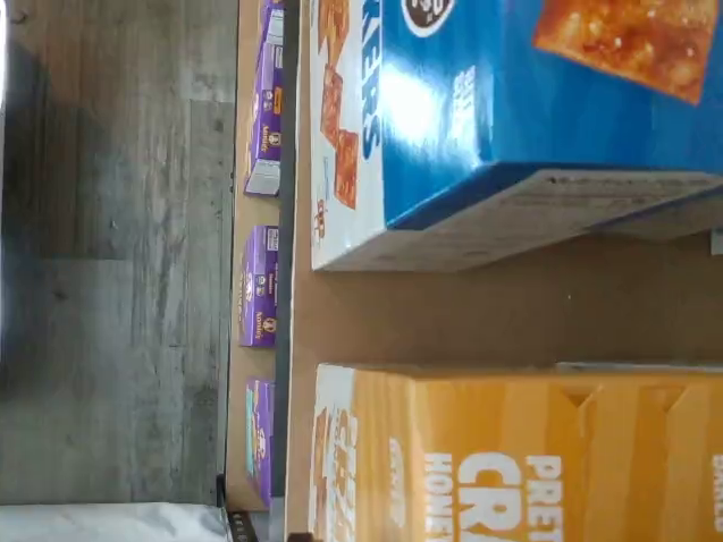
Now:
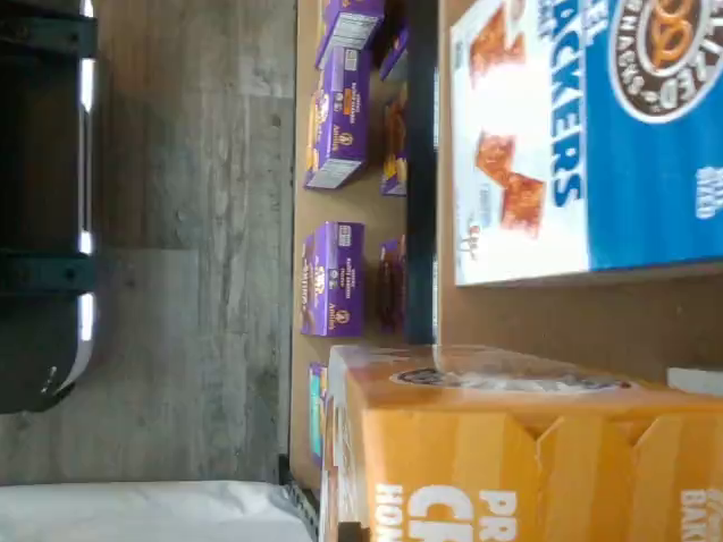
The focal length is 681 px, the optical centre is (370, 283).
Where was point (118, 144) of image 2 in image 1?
[50, 150]
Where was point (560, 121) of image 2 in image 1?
[367, 59]
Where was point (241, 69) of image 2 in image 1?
[181, 74]
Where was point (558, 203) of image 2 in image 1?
[366, 155]
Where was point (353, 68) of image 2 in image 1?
[281, 65]
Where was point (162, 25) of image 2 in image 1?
[99, 29]
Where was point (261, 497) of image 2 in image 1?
[193, 520]
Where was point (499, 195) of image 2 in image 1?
[334, 159]
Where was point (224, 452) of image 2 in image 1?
[158, 473]
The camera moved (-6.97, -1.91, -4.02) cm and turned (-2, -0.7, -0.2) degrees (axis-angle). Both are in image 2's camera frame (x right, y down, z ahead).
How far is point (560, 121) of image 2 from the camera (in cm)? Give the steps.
Match in image 1: (367, 59)
Lens distortion: small
Corrected for the turn = (367, 59) rotated by (2, 0.7, 0.2) degrees = (376, 32)
Parallax in x = 376 - 560 = -184 px
Pixels from centre = 376 - 370 = 6 px
Depth = (focal length * move right - pixels from centre * move ahead) / parallax = (681 * (-6.97) - 6 * (-4.02)) / (-184) = (-4746.57 - (-24.12)) / (-184) = -4722.45 / (-184) = 25.7 cm
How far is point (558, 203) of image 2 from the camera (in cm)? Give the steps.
Match in image 1: (366, 155)
Lens distortion: small
Corrected for the turn = (366, 155) rotated by (2, 0.7, 0.2) degrees = (375, 130)
Parallax in x = 375 - 558 = -183 px
Pixels from centre = 375 - 370 = 5 px
Depth = (focal length * move right - pixels from centre * move ahead) / parallax = (681 * (-6.97) - 5 * (-4.02)) / (-183) = (-4746.57 - (-20.1)) / (-183) = -4726.47 / (-183) = 25.8 cm
